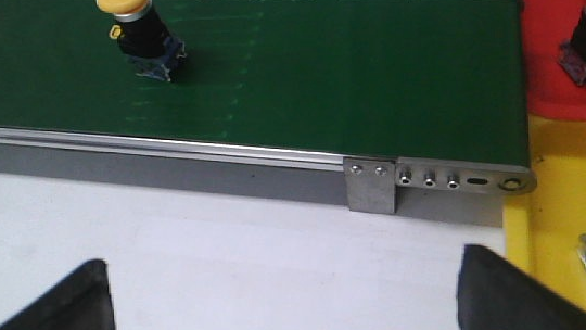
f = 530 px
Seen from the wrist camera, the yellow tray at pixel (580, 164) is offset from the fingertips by 0.209 m right.
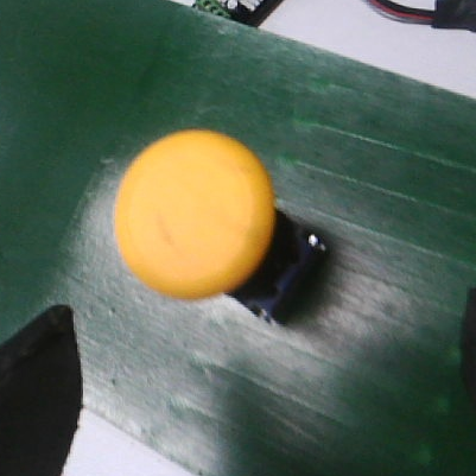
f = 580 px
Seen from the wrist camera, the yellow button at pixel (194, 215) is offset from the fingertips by 0.019 m left.
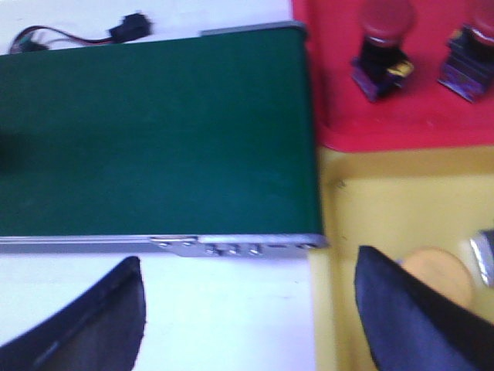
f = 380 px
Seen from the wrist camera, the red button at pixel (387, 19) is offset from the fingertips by 0.092 m right.
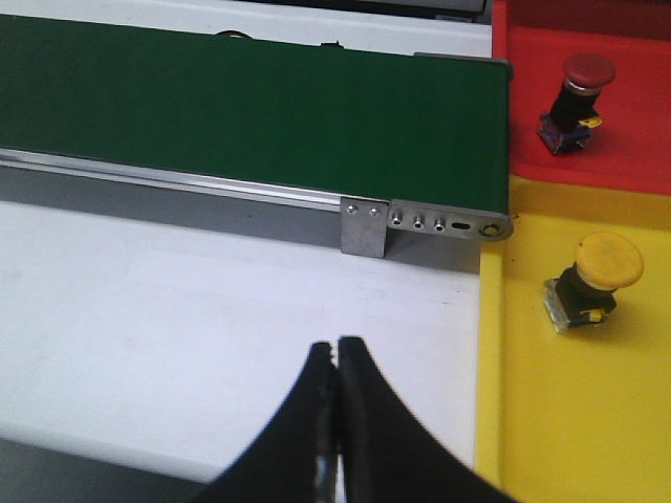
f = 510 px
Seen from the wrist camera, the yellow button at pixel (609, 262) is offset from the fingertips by 0.157 m right.
